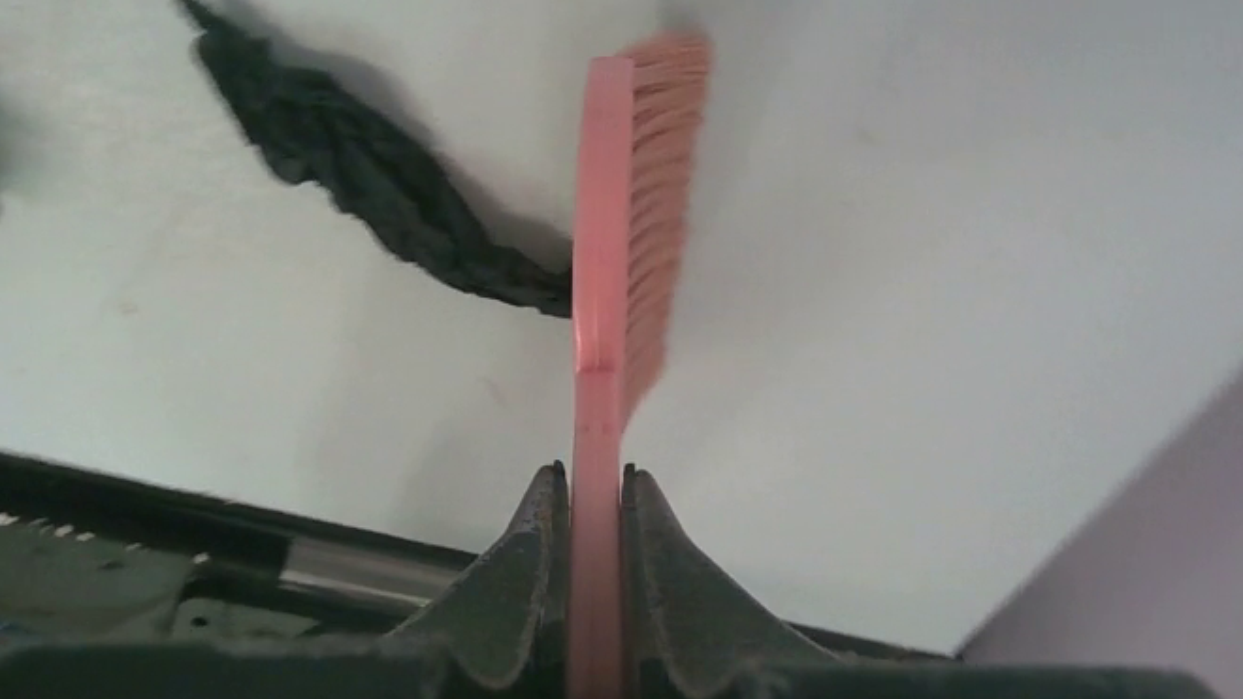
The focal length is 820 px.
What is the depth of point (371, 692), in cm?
3.3
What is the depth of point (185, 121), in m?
0.222
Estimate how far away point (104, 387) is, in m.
0.266
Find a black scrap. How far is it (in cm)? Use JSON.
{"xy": [324, 138], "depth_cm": 22.0}
